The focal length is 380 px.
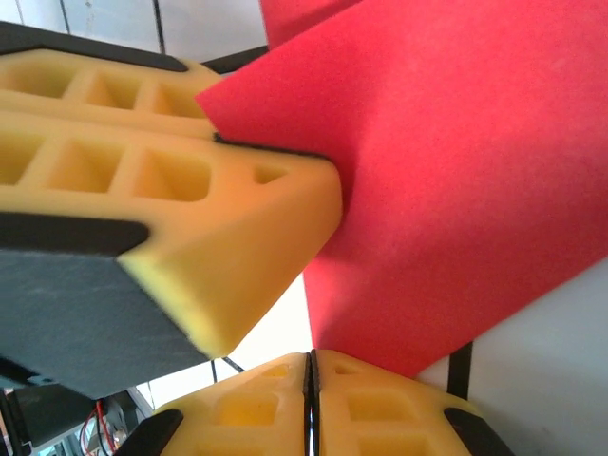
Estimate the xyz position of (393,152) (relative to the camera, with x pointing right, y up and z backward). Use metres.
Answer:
(0.015, 0.013, -0.062)

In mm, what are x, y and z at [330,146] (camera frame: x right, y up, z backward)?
(5, 15, -65)

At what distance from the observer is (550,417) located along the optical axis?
57 millimetres

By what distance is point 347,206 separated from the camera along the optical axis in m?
0.07

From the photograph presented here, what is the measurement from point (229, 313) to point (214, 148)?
0.03 meters

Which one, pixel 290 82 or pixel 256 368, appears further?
pixel 256 368

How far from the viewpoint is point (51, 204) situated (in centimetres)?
4.7

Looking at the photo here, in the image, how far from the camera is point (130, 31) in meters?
0.13

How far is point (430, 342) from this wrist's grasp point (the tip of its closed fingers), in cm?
3.5

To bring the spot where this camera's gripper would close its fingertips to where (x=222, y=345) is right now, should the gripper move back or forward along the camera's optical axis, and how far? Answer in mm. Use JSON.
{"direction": "back", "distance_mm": 27}

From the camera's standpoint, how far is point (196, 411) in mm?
63

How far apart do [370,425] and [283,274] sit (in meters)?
0.03

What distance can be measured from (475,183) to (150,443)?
0.201ft

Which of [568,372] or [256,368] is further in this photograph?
[256,368]

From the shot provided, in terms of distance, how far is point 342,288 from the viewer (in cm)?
8.2

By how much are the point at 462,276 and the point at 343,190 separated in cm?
2.6

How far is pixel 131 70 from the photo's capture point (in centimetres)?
7.0

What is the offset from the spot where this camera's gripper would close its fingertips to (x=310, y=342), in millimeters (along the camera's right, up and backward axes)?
(0, 5, -6)

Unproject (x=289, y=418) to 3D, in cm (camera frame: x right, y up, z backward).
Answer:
(-0.2, -3.0, -6.1)

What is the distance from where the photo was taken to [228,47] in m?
0.09

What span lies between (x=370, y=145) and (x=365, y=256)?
0.02m

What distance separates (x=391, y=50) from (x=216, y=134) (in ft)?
0.10

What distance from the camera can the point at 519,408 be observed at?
0.199 ft

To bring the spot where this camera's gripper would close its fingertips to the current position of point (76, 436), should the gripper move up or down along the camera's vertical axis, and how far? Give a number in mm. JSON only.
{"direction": "down", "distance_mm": 161}
